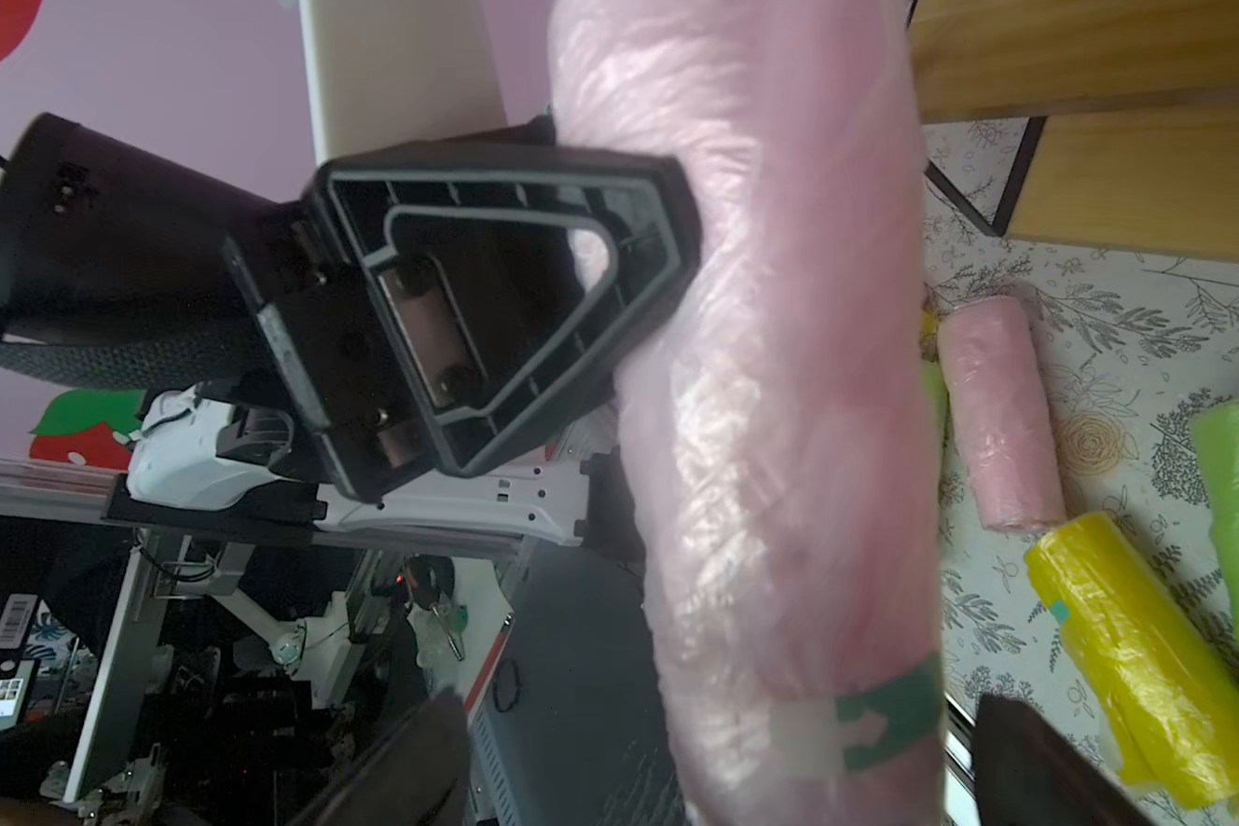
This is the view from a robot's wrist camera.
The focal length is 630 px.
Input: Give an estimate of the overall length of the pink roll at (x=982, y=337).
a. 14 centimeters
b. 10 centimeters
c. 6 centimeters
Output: a
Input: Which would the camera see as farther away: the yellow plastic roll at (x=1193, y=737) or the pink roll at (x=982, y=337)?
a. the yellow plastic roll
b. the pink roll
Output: b
